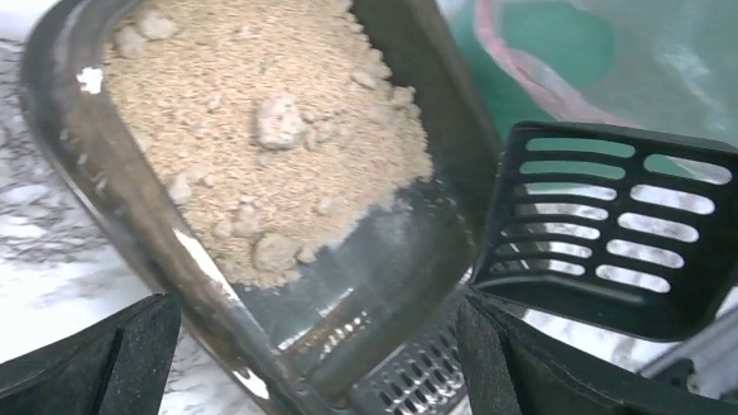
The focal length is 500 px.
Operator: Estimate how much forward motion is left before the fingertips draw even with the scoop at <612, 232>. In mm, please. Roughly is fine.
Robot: The scoop at <612, 232> is 74 millimetres ahead.
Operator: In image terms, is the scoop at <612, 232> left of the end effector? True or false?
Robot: False
